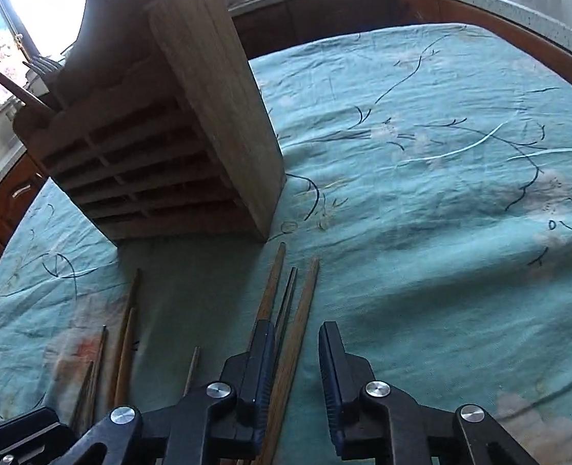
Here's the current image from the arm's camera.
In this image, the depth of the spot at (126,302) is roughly 18.1 cm.
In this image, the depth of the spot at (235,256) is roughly 18.1 cm.
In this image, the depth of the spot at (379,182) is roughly 18.4 cm.
